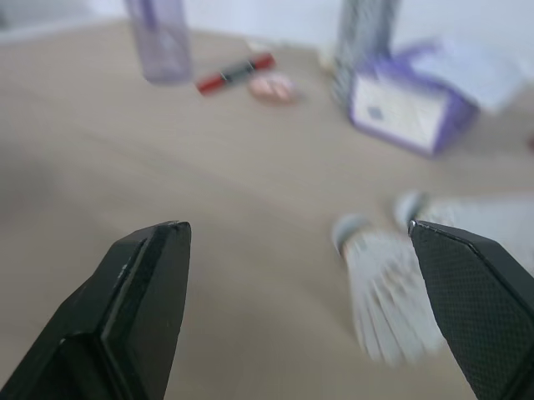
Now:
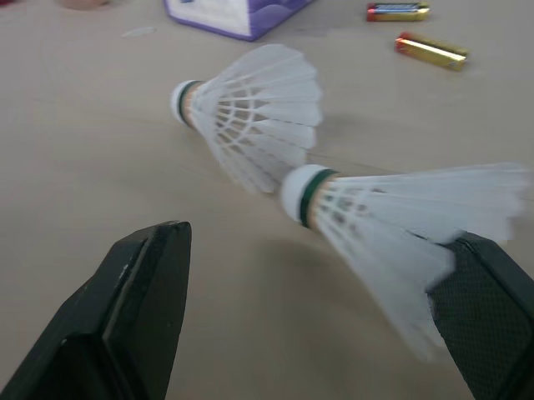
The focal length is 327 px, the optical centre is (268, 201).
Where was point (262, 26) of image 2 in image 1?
[441, 142]
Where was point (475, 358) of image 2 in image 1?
on the gripper
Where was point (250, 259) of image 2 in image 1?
hidden
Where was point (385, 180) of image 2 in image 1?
out of view
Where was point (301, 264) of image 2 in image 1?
out of view
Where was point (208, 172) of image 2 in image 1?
hidden
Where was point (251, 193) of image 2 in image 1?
hidden
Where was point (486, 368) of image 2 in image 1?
on the gripper
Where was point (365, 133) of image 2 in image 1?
out of view
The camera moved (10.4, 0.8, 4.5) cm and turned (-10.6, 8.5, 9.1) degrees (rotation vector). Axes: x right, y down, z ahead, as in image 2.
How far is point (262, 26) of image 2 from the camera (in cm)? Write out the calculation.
Same point in image 1: (441, 142)
Lens distortion: small
Corrected for the turn = (441, 142) rotated by (10.6, -8.5, -9.1) degrees = (375, 59)
Shift in x = 375 - 262 = 113 px
Pixels from centre = 375 - 268 = 107 px
Depth = (focal length * move right - pixels from centre * move ahead) / shift = (327 * 10.4 - 107 * 4.5) / 113 = (3400.8 - 481.5) / 113 = 2919.3 / 113 = 25.8 cm
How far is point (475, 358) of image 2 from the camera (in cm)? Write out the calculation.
Same point in image 1: it moves with the camera, so can't triangulate
Depth ≈ 7.1 cm
